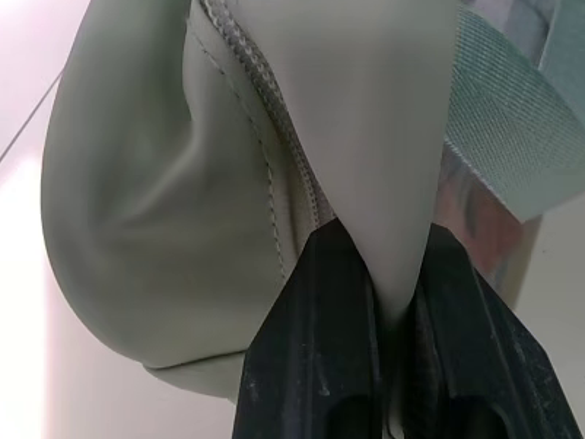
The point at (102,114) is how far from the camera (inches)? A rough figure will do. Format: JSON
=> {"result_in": 4}
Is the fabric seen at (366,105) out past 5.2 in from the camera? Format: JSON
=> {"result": false}
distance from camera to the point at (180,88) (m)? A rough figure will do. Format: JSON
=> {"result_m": 0.09}
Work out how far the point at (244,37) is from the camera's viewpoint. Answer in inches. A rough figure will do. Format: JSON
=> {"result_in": 3}
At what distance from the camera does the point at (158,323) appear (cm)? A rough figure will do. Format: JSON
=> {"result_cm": 11}
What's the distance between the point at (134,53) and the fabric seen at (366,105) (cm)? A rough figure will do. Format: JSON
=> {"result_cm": 5}
